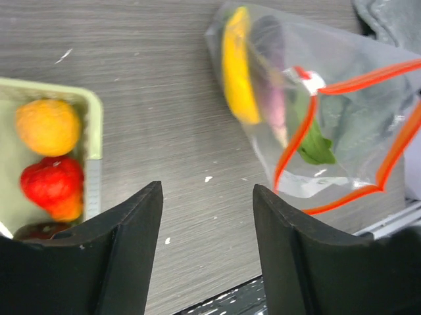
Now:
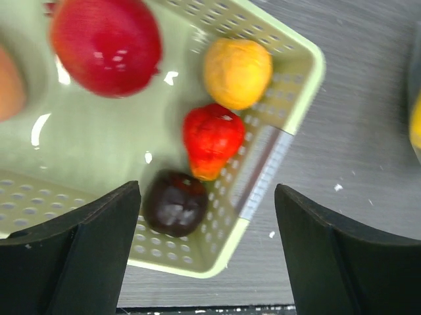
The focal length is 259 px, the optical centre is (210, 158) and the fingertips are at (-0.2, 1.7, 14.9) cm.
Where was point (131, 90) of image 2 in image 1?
out of view
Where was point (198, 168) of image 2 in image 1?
[53, 213]
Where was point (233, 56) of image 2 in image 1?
[29, 117]
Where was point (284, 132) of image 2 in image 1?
[90, 160]
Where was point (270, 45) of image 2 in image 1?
[59, 97]
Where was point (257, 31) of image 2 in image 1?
[37, 92]
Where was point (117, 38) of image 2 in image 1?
out of view
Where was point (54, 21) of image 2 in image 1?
out of view
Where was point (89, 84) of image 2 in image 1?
out of view
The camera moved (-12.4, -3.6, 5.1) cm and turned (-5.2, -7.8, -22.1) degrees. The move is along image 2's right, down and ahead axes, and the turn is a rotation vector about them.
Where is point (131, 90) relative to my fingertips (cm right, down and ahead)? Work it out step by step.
Same point in image 1: out of view, so can't triangulate
Depth ≈ 18.9 cm
Right of the camera = (x - centre x) * depth / focal length = (131 - 210) * 18.9 / 259 = -5.8 cm
Down from the camera = (y - centre y) * depth / focal length = (90 - 158) * 18.9 / 259 = -5.0 cm
Offset = (right, down, depth) - fingertips = (-5.8, -5.0, 18.9) - (-0.2, 1.7, 14.9) = (-5.6, -6.7, 4.0) cm
Between the fingers? no
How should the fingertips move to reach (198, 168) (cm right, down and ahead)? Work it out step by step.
Same point in image 1: (53, 213)
Lens distortion: small
Without the rotation = (53, 213) rotated by (5.2, 7.8, 22.1) degrees = (94, 135)
Shift in x = 94 - 198 = -104 px
Pixels from centre = 94 - 210 = -116 px
Depth = (focal length * move right - pixels from centre * move ahead) / shift = (259 * (-12.4) - (-116) * 5.1) / (-104) = (-3211.6 - (-591.6)) / (-104) = -2620 / (-104) = 25.2 cm
Right of the camera = (x - centre x) * depth / focal length = (198 - 210) * 25.2 / 259 = -1.2 cm
Down from the camera = (y - centre y) * depth / focal length = (168 - 158) * 25.2 / 259 = 1.0 cm
Offset = (right, down, depth) - fingertips = (-1.2, 1.0, 25.2) - (-0.2, 1.7, 14.9) = (-1.0, -0.7, 10.3) cm
Between the fingers? no
